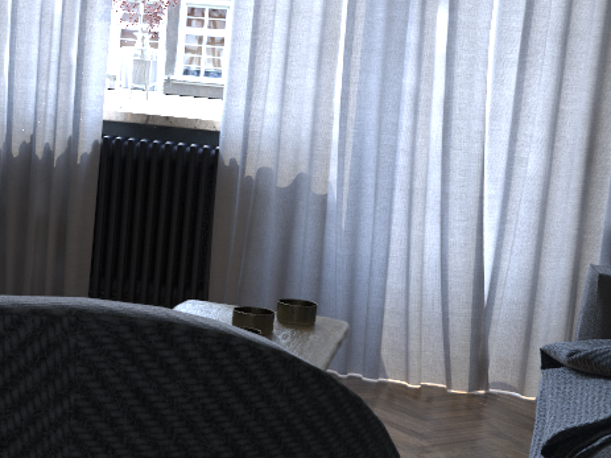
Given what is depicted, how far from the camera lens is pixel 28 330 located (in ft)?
2.01

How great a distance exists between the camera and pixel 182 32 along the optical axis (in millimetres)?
4499

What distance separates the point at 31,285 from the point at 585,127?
79.5 inches

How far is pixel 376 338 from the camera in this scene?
13.3 ft

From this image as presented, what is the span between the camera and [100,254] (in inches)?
167

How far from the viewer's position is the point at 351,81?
13.1ft

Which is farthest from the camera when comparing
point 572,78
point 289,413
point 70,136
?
point 70,136

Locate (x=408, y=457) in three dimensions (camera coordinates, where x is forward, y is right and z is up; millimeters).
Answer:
(3205, 280, -624)

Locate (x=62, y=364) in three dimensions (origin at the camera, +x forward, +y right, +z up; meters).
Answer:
(0.62, -0.13, -0.07)

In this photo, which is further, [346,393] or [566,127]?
[566,127]

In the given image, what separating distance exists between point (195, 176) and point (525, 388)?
137 centimetres

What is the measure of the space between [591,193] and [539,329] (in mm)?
487

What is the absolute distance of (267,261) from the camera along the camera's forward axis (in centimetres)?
413

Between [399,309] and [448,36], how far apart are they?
935 mm

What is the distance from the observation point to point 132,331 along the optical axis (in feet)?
2.04

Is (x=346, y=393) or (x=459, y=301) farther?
(x=459, y=301)

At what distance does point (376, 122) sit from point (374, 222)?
34 cm

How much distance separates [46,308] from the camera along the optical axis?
2.03 feet

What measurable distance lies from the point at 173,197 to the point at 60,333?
3594 millimetres

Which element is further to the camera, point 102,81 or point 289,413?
point 102,81

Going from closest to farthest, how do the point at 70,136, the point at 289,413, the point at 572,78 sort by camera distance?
the point at 289,413 → the point at 572,78 → the point at 70,136

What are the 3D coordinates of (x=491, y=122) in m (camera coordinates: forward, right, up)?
(4.01, 0.62, 0.36)

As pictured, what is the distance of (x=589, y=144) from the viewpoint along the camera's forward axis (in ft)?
13.1
